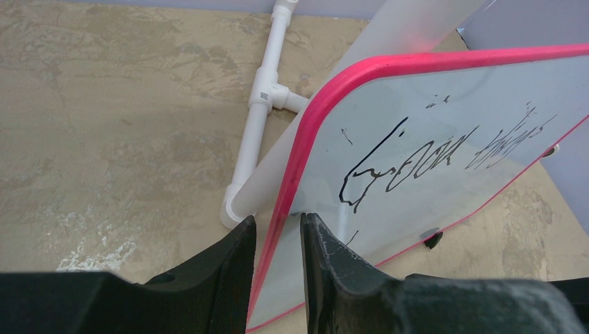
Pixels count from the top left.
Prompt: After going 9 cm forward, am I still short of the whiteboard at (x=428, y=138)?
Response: no

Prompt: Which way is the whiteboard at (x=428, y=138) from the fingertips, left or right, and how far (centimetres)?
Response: Roughly 7.6 cm right.

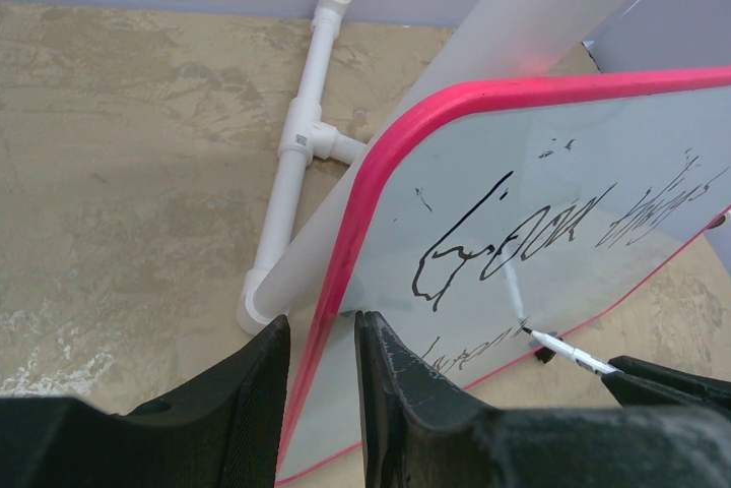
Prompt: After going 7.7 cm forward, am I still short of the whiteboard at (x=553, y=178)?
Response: no

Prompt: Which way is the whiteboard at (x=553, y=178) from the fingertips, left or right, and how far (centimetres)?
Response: Roughly 7.6 cm right.

